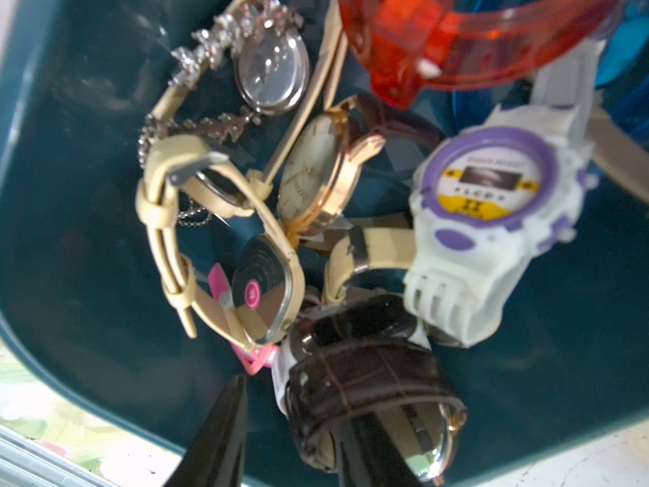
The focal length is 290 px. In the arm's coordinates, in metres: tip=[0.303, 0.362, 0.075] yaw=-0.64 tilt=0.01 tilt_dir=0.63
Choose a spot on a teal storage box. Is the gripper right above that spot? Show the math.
Teal storage box: pixel (588, 359)
Spot straight below the gripper: (288, 392)
Gap right in the image ~ 0.094 m
Gap up in the image ~ 0.014 m
Image right, in the arm's axes = (cos(yaw), sin(yaw)) = (cos(-0.64), sin(-0.64)) = (0.802, -0.597)
Image up, in the arm's axes = (-sin(yaw), cos(yaw)) = (0.597, 0.802)
Move = gap right * image right + gap up * image up = 0.094 * (0.802, -0.597) + 0.014 * (0.597, 0.802) = (0.084, -0.045) m
Target = tip + move = (0.303, 0.362) + (0.084, -0.045) = (0.387, 0.317) m
Distance to move = sqrt(0.084**2 + (-0.045)**2) = 0.095 m
Lined up (within 0.02 m)? 0.095 >= 0.02, so no
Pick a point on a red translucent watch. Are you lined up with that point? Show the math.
Red translucent watch: pixel (420, 45)
Spot straight below the gripper: (288, 392)
Gap right in the image ~ 0.024 m
Gap up in the image ~ 0.092 m
Image right, in the arm's axes = (cos(yaw), sin(yaw)) = (cos(-0.64), sin(-0.64)) = (0.802, -0.597)
Image up, in the arm's axes = (-sin(yaw), cos(yaw)) = (0.597, 0.802)
Move = gap right * image right + gap up * image up = 0.024 * (0.802, -0.597) + 0.092 * (0.597, 0.802) = (0.074, 0.059) m
Target = tip + move = (0.303, 0.362) + (0.074, 0.059) = (0.377, 0.421) m
Distance to move = sqrt(0.074**2 + 0.059**2) = 0.095 m
Lined up (within 0.02 m)? 0.095 >= 0.02, so no
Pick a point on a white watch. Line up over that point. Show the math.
White watch: pixel (503, 182)
Spot straight below the gripper: (288, 392)
Gap right in the image ~ 0.048 m
Gap up in the image ~ 0.068 m
Image right, in the arm's axes = (cos(yaw), sin(yaw)) = (cos(-0.64), sin(-0.64)) = (0.802, -0.597)
Image up, in the arm's axes = (-sin(yaw), cos(yaw)) = (0.597, 0.802)
Move = gap right * image right + gap up * image up = 0.048 * (0.802, -0.597) + 0.068 * (0.597, 0.802) = (0.079, 0.026) m
Target = tip + move = (0.303, 0.362) + (0.079, 0.026) = (0.382, 0.388) m
Distance to move = sqrt(0.079**2 + 0.026**2) = 0.083 m
Lined up already (within 0.02 m)? 0.083 >= 0.02, so no
